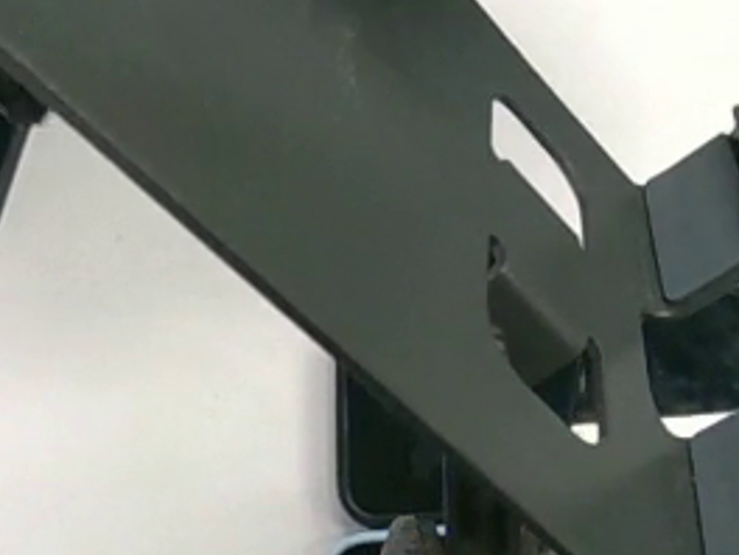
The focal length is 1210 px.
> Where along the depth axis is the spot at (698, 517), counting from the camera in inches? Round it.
around 4 inches
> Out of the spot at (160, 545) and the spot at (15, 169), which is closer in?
the spot at (160, 545)
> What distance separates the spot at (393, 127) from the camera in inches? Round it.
around 4 inches
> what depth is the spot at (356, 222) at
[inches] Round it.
around 3 inches
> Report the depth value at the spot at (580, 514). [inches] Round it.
around 3 inches
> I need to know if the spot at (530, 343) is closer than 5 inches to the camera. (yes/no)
yes
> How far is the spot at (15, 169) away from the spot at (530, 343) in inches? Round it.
around 16 inches
